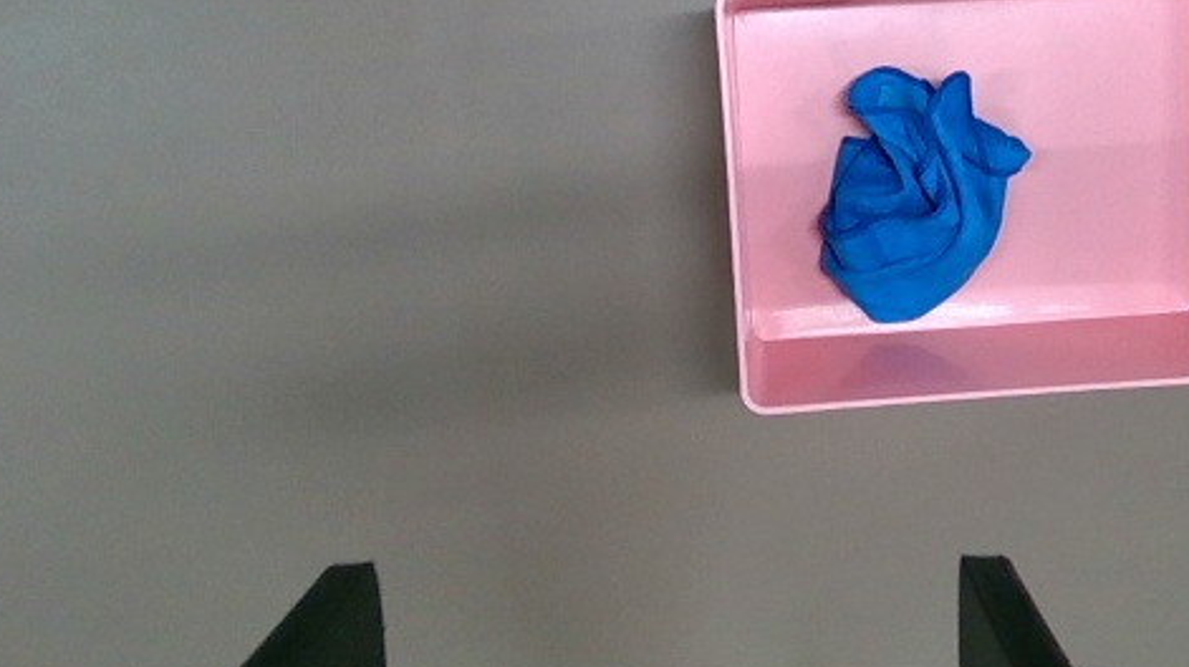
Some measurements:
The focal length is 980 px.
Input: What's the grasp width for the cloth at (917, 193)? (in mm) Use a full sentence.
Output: Measured across, the cloth at (917, 193) comes to 109 millimeters.
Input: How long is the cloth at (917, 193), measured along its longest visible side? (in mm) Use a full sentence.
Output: The real-world length of the cloth at (917, 193) comes to approximately 161 millimeters.
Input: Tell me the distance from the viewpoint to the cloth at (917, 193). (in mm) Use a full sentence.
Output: In this image, the depth of the cloth at (917, 193) is roughly 598 millimeters.
